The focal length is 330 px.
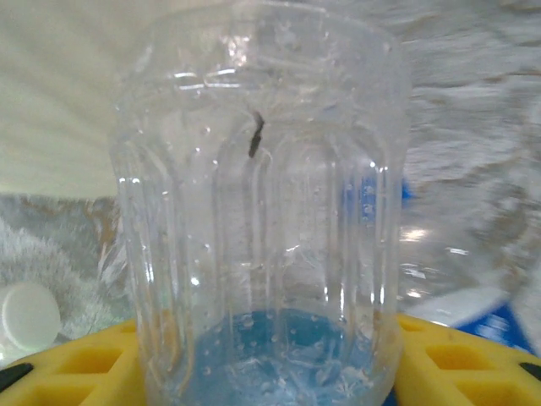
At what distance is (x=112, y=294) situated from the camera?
0.657ft

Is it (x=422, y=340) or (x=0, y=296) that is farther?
(x=0, y=296)

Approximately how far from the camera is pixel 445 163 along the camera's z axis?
7.42 inches

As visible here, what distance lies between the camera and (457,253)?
0.182 m

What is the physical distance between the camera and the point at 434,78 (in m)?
0.195

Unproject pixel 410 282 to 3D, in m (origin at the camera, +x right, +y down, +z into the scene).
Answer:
(0.077, 0.044, 0.182)

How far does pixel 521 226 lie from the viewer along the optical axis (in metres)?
0.180

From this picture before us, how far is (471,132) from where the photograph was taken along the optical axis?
189 millimetres

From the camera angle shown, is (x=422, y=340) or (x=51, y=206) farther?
(x=51, y=206)

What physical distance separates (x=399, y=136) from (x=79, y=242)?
20.5 centimetres

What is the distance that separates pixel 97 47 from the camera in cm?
8.5

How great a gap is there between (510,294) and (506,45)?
0.144m

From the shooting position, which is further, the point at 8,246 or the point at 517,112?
the point at 8,246

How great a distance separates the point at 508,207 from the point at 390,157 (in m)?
0.070

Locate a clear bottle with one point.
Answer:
(263, 212)

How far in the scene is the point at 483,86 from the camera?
191mm

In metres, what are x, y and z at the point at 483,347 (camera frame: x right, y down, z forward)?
(0.044, 0.030, 0.068)

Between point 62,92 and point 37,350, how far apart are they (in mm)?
152
